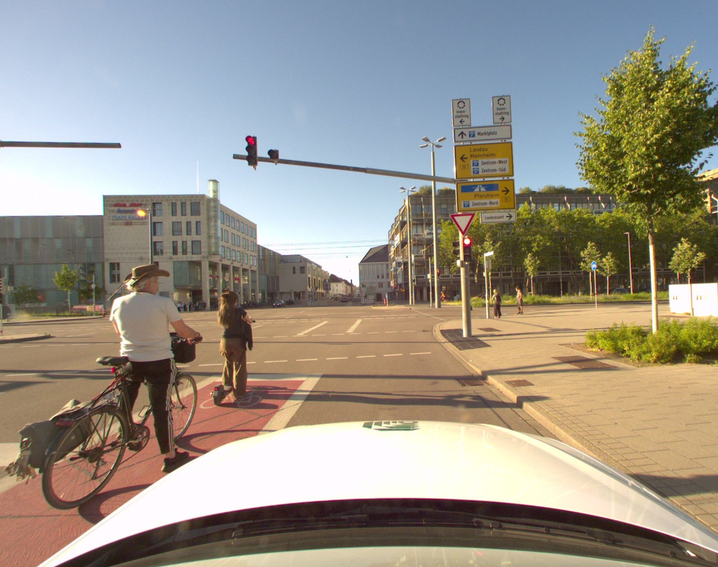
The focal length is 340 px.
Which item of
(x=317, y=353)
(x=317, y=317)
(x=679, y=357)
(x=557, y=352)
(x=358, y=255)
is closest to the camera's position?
(x=679, y=357)

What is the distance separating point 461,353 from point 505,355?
105 cm

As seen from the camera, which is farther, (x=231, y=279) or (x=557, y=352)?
(x=231, y=279)

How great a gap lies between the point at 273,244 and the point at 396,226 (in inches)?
1747

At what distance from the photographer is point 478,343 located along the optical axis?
926 centimetres

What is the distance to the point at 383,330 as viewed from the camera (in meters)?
13.9

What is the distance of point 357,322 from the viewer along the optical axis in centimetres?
1838

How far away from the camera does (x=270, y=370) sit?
7.08 m

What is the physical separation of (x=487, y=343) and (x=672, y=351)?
13.0 ft

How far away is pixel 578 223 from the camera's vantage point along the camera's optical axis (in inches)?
2118

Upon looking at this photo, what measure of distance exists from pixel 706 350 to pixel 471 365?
4.41 meters

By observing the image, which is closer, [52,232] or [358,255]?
[358,255]

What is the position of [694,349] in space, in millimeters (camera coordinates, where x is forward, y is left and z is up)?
(5745, -6185, -1207)

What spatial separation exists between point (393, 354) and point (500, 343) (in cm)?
314

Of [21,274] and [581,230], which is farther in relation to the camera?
[21,274]

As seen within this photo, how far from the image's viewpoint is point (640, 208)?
687 cm

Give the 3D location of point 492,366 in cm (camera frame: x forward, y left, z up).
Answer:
(643, -262, -162)

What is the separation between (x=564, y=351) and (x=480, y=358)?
1932 millimetres

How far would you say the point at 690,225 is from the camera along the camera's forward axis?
58.1 metres

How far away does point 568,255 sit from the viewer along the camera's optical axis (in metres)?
65.2

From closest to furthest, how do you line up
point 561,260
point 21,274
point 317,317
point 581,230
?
1. point 317,317
2. point 561,260
3. point 581,230
4. point 21,274

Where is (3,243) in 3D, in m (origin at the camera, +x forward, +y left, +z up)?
(64.49, 61.33, 6.73)

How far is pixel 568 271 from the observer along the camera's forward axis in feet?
217
